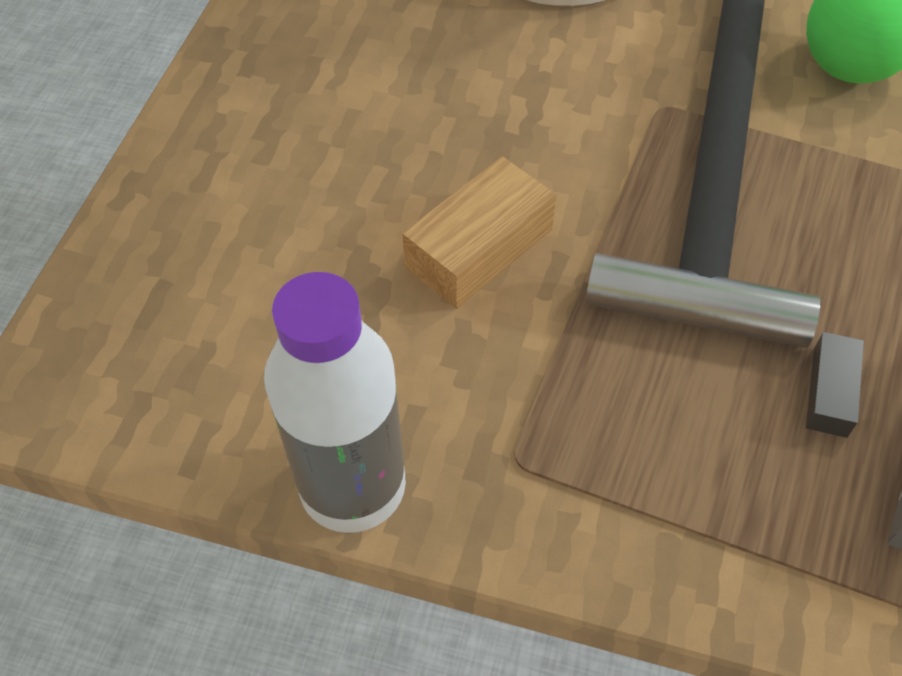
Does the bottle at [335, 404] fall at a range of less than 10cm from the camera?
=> Nope
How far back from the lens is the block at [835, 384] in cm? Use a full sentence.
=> The range from the camera to the block at [835, 384] is 47.8cm.
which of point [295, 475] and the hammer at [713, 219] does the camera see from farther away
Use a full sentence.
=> In this photo, of point [295, 475] and the hammer at [713, 219], the more distant one is the hammer at [713, 219].
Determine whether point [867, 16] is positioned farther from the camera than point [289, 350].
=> Yep
